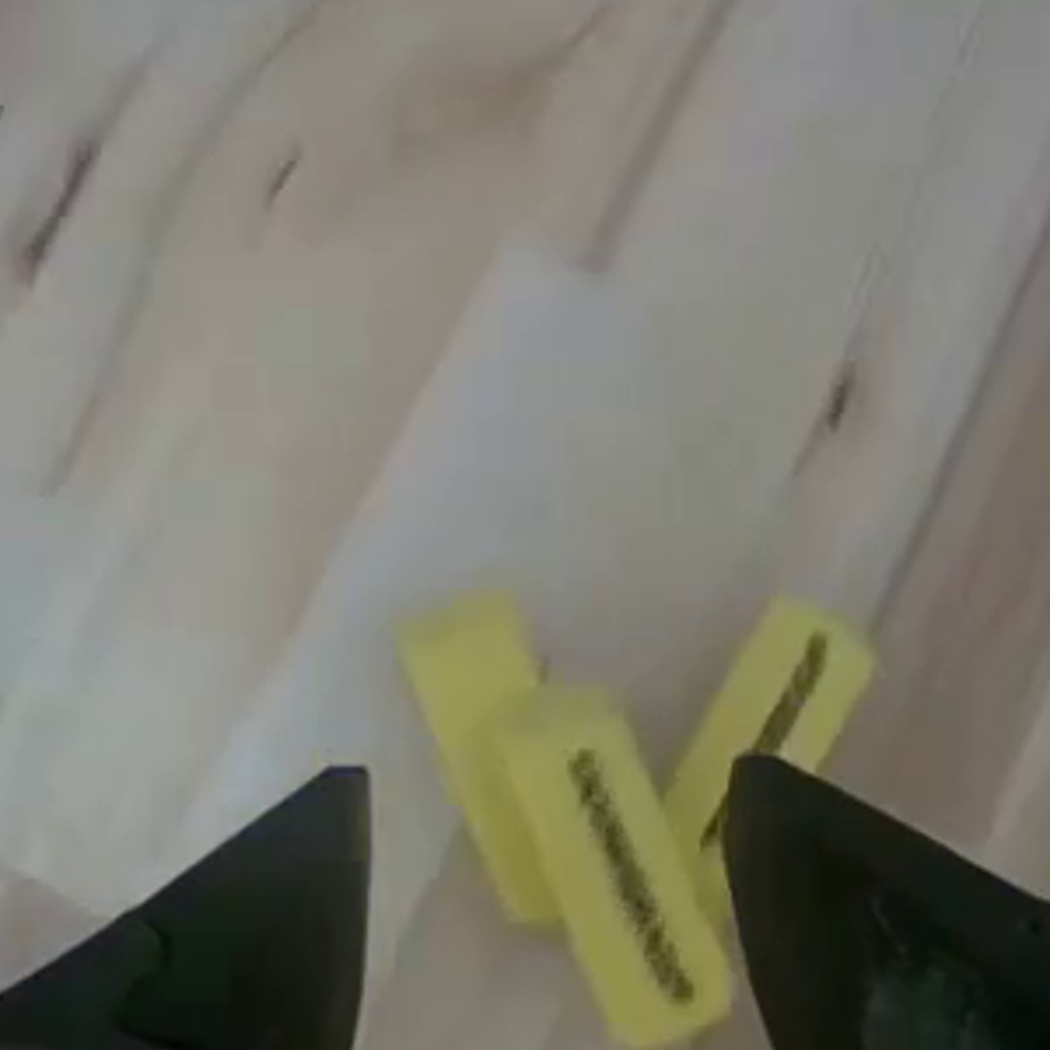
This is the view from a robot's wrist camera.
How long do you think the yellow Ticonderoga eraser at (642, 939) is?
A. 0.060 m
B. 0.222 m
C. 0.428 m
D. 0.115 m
A.

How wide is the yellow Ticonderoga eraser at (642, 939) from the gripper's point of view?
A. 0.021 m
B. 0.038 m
A.

